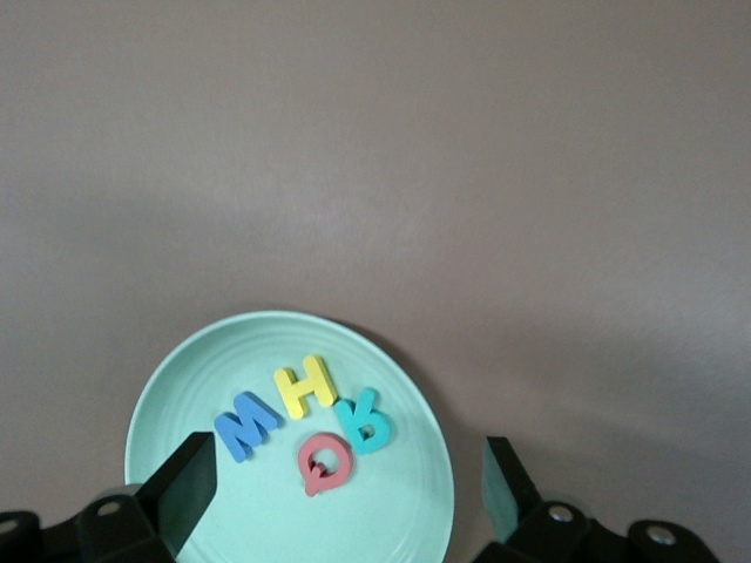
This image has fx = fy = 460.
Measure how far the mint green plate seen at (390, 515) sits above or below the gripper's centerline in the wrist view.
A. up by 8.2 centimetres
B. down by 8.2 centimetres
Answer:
B
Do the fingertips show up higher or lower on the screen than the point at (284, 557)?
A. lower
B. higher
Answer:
B
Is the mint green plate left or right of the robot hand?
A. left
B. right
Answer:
B
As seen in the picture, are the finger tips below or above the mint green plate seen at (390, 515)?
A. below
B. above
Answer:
B
